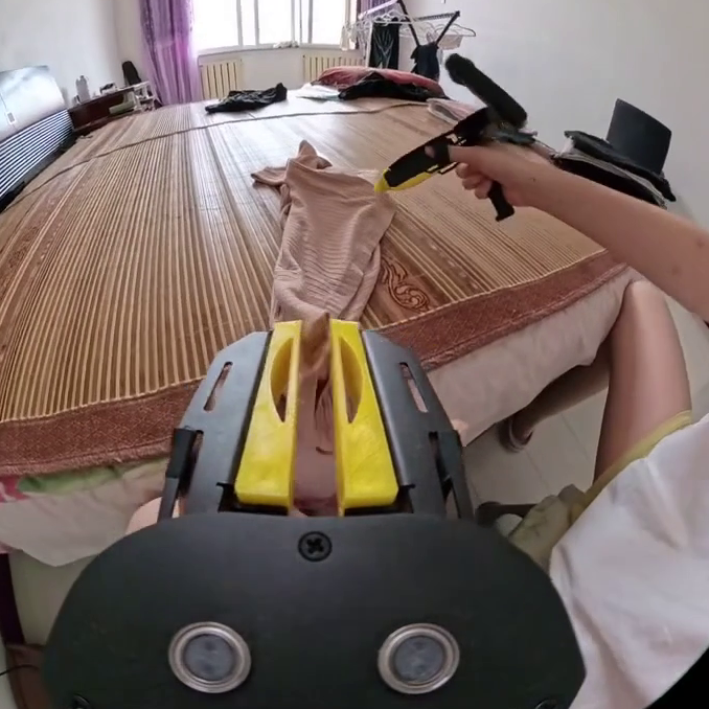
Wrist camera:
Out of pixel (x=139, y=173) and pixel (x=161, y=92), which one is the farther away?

pixel (x=161, y=92)

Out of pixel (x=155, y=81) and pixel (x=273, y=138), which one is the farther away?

pixel (x=155, y=81)

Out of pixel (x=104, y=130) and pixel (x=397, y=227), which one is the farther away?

pixel (x=104, y=130)

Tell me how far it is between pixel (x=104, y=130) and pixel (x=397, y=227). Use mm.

2120

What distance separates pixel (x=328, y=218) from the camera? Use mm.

460

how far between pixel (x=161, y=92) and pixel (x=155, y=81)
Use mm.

202

